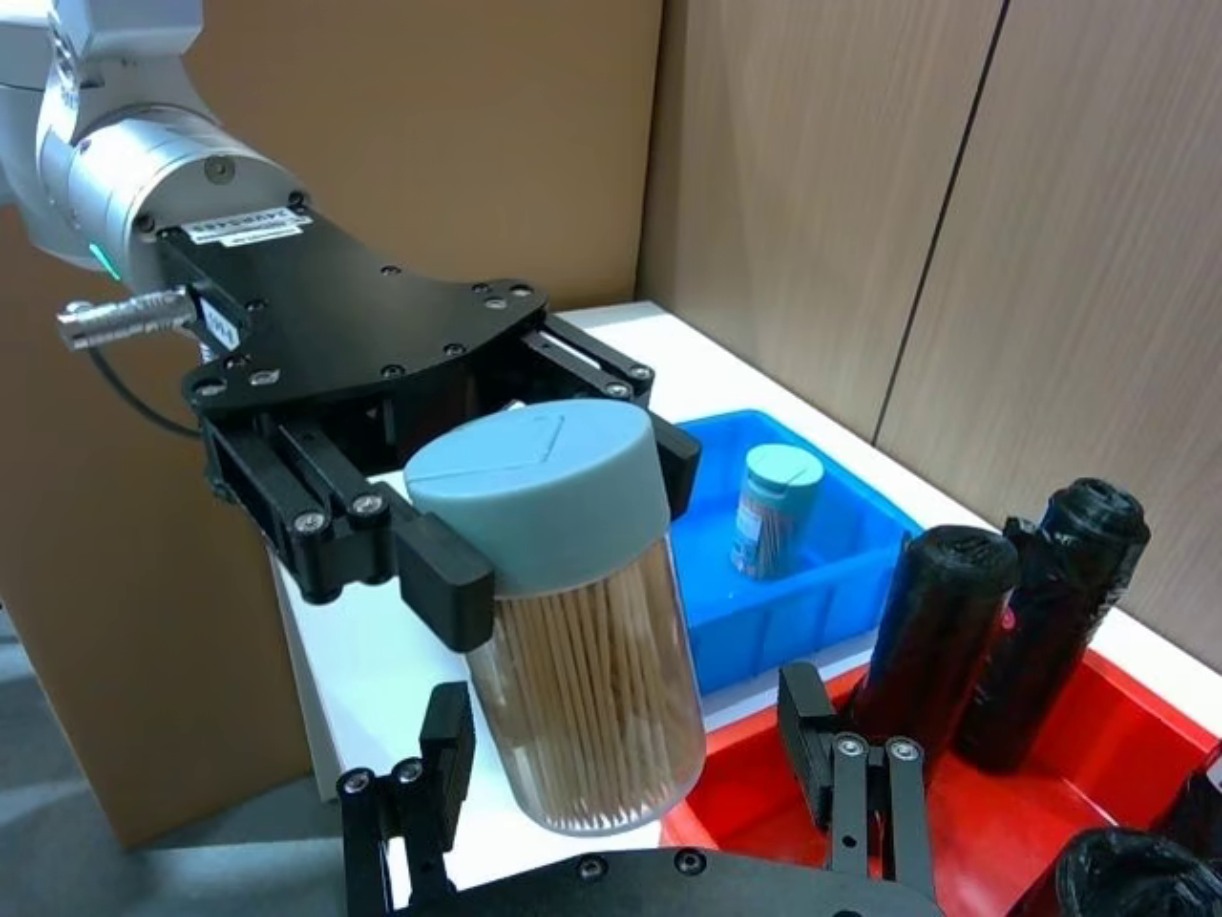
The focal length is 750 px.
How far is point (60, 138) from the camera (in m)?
0.221
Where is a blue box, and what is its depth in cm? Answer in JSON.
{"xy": [749, 629], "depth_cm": 39.9}
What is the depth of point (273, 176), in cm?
21.5
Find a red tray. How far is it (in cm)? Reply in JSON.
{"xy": [1117, 749], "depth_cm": 35.7}
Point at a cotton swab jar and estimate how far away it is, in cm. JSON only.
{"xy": [583, 679], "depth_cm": 14.0}
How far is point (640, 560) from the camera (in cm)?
13.9
